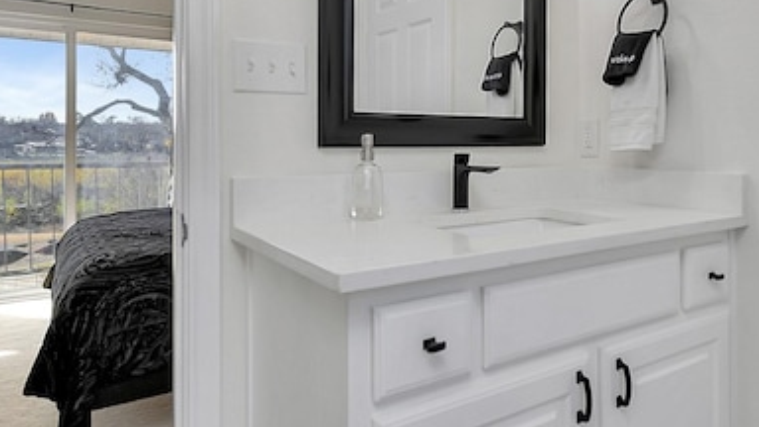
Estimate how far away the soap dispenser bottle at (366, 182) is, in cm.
139.7
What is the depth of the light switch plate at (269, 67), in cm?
133.8
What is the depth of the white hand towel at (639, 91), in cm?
167.2
